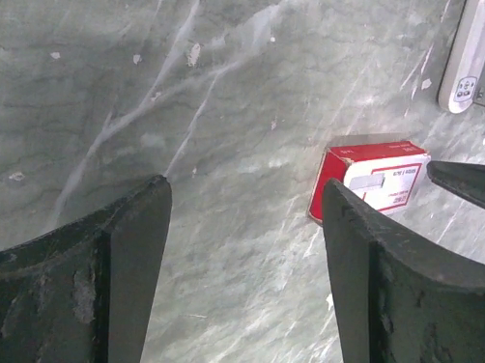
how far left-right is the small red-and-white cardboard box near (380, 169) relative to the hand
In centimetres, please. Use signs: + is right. +6.5
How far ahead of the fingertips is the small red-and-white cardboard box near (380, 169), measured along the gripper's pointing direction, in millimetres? 37
